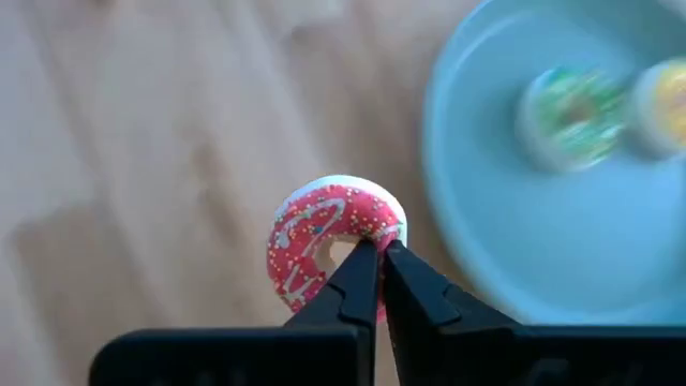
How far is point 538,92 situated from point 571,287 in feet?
0.327

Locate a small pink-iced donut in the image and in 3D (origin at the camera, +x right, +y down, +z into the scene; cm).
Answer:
(319, 238), at (-0.9, 1.3, 10.5)

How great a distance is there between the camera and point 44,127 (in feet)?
0.493

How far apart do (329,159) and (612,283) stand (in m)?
0.157

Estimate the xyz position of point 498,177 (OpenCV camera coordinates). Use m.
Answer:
(0.075, -0.008, 0.174)

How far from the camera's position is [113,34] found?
159 mm

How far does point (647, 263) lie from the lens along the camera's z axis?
0.592ft

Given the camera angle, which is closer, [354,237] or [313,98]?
[354,237]

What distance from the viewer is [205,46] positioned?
0.539 ft

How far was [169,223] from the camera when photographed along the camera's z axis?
153 millimetres

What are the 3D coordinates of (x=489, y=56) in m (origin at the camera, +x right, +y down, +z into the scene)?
(0.072, -0.071, 0.178)

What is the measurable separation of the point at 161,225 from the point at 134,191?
1.9 centimetres

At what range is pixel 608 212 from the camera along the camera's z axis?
18.1 cm

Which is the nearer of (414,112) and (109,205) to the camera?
(109,205)

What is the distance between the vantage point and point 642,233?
182 millimetres

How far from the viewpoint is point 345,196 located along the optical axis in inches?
4.05

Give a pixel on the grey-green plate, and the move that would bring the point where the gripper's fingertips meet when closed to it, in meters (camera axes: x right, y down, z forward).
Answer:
[482, 216], offset (0.055, -0.008, 0.061)

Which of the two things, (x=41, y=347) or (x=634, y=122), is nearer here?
(x=41, y=347)

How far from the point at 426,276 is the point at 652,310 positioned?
0.551 feet
